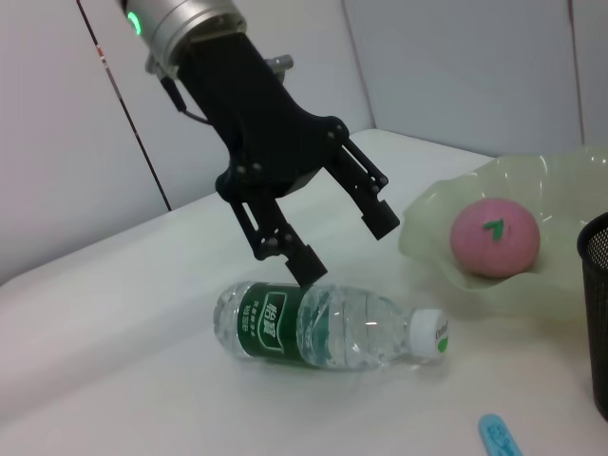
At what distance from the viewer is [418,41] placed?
723mm

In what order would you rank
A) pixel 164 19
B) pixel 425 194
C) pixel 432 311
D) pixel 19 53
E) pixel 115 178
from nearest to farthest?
pixel 164 19, pixel 432 311, pixel 425 194, pixel 19 53, pixel 115 178

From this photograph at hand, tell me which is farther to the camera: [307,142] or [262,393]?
[262,393]

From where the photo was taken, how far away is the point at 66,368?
53.3 centimetres

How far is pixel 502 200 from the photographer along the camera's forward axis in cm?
45.9

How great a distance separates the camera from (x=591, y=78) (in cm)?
52.0

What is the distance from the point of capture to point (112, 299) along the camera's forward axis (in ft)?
2.08

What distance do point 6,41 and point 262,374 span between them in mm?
565

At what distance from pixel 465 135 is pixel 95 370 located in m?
0.50

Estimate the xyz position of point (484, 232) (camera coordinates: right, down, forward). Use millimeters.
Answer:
(134, 2, 444)

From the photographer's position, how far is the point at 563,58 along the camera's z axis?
1.763 ft

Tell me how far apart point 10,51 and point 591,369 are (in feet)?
2.41

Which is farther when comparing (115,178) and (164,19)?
(115,178)

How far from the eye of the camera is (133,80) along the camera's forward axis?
0.81 meters

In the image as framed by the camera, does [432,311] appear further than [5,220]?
No

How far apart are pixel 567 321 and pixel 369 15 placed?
54.3 cm

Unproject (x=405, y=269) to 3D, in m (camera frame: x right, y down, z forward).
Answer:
(0.086, 0.036, 0.522)

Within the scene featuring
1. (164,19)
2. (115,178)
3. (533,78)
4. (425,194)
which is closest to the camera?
(164,19)

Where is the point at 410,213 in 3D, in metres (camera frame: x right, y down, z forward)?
(0.087, -0.014, 0.496)

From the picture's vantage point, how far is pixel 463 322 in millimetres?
433

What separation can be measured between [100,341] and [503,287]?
38.4 cm

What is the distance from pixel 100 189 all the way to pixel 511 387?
650 millimetres

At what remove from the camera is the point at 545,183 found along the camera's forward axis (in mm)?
514
